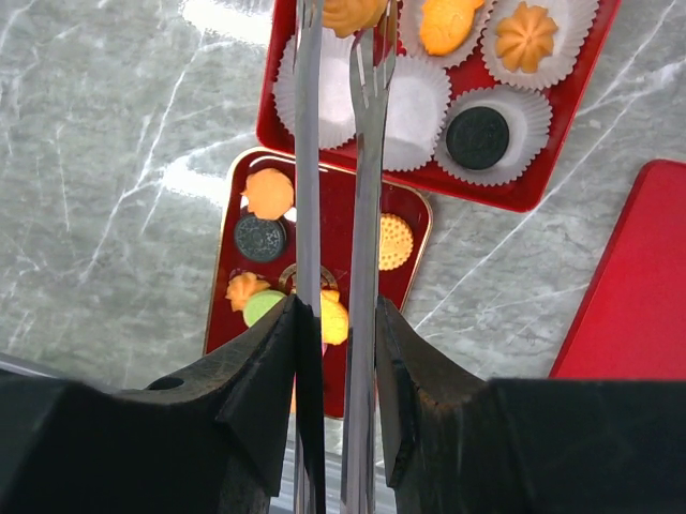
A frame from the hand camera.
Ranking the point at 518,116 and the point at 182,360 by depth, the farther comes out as the point at 182,360.
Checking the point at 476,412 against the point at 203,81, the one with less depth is the point at 476,412.
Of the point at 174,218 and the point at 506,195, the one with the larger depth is the point at 174,218.
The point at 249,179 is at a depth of 34.0 centimeters.
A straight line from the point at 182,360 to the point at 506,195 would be 34.8 centimeters long.
